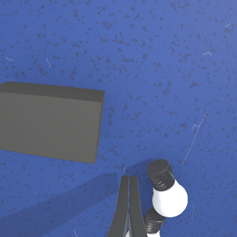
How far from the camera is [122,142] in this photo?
138 millimetres

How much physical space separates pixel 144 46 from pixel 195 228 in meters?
0.182

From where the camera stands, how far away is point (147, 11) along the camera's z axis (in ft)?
0.360

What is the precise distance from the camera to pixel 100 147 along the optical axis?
0.458ft

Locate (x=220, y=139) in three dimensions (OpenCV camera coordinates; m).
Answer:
(0.080, 0.016, 0.139)

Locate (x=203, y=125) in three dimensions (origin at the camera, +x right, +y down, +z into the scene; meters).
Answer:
(0.062, 0.005, 0.135)

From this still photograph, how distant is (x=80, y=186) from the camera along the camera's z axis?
15.1 cm

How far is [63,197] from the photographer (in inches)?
6.11

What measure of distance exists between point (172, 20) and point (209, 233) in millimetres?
213

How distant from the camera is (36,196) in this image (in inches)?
6.11

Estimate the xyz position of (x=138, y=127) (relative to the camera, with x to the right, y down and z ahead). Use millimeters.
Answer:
(14, 6, 135)

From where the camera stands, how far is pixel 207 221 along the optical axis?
17.0 cm

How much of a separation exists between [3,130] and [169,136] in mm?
109

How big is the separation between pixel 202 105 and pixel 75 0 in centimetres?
11.0

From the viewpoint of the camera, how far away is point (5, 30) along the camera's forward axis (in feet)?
0.364

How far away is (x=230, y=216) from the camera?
169 millimetres
